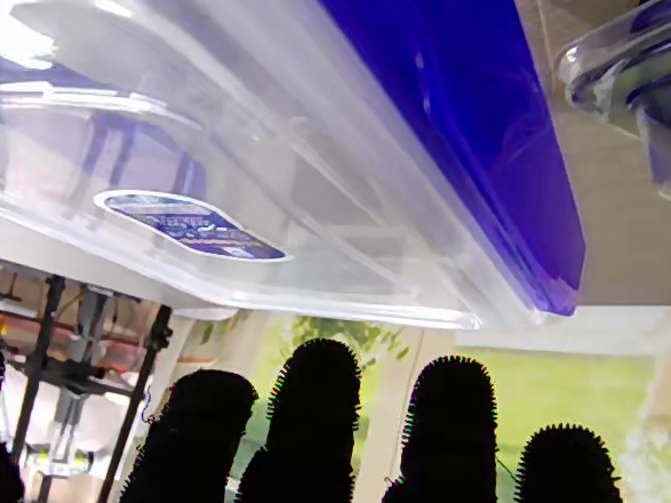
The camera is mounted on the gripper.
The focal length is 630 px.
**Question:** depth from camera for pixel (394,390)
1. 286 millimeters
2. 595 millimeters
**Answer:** 2

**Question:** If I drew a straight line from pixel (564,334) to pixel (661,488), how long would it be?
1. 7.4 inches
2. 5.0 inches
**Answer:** 2

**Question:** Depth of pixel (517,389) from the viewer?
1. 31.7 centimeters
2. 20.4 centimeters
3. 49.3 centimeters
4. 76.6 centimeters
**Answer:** 3

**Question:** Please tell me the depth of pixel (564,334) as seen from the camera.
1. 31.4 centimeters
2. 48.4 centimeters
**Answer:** 2

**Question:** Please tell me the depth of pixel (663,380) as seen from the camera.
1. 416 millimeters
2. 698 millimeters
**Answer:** 1

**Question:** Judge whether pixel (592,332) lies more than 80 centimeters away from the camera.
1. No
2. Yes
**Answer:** 1

